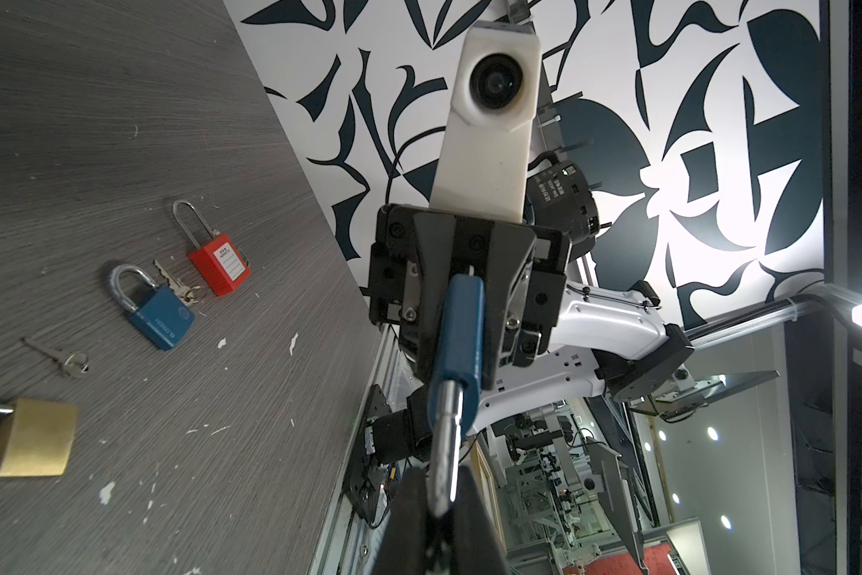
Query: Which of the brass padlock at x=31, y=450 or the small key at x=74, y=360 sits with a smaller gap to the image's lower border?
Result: The brass padlock
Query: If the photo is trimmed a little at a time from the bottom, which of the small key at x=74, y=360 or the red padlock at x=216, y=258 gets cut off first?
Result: The small key
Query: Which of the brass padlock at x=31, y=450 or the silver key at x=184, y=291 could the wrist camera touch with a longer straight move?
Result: The silver key
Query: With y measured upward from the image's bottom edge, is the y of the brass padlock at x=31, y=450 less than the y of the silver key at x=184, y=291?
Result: Yes
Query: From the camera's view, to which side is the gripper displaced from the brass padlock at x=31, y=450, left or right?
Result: Right
